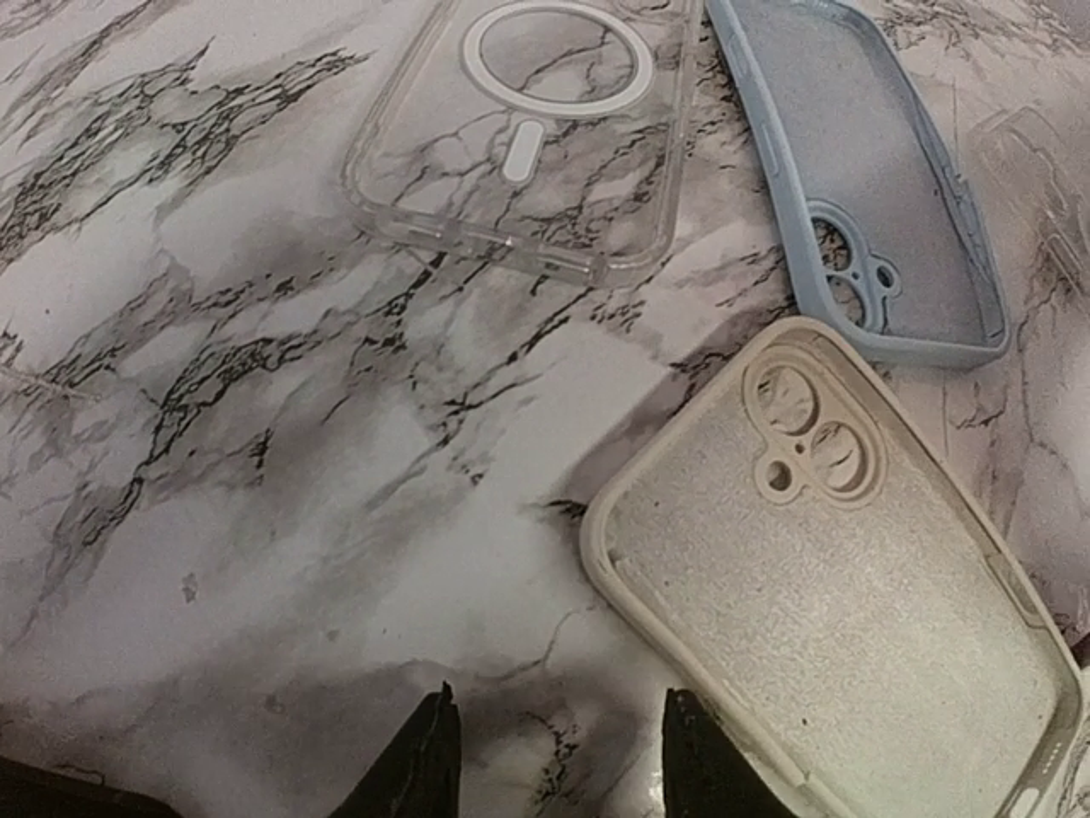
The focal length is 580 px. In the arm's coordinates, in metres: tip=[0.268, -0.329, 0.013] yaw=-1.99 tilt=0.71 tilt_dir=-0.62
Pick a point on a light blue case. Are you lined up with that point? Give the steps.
Light blue case: pixel (857, 162)
Where the gripper would land, going straight down: (555, 711)
Error right in the picture ≈ 0.097 m
Error up in the picture ≈ 0.141 m
Picture right, in the arm's axes = (cos(yaw), sin(yaw)) = (cos(-1.99), sin(-1.99)) = (-0.407, -0.913)
Picture up, in the arm's axes = (-sin(yaw), cos(yaw)) = (0.913, -0.407)
Move = error right × picture right + error up × picture up = 0.097 × (-0.407, -0.913) + 0.141 × (0.913, -0.407) = (0.089, -0.146) m
New position = tip + move = (0.268, -0.329) + (0.089, -0.146) = (0.357, -0.475) m
Distance to move = √(0.089² + (-0.146)²) = 0.171 m
Lined up (within 0.02 m)? 0.171 ≥ 0.02, so no
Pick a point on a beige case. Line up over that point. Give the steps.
Beige case: pixel (789, 544)
Where the gripper would land, going straight down: (555, 711)
Error right in the picture ≈ 0.051 m
Error up in the picture ≈ 0.030 m
Picture right, in the arm's axes = (cos(yaw), sin(yaw)) = (cos(-1.99), sin(-1.99)) = (-0.407, -0.913)
Picture up, in the arm's axes = (-sin(yaw), cos(yaw)) = (0.913, -0.407)
Move = error right × picture right + error up × picture up = 0.051 × (-0.407, -0.913) + 0.030 × (0.913, -0.407) = (0.007, -0.059) m
New position = tip + move = (0.268, -0.329) + (0.007, -0.059) = (0.275, -0.388) m
Distance to move = √(0.007² + (-0.059)²) = 0.059 m
Lined up already (within 0.02 m)? 0.059 ≥ 0.02, so no
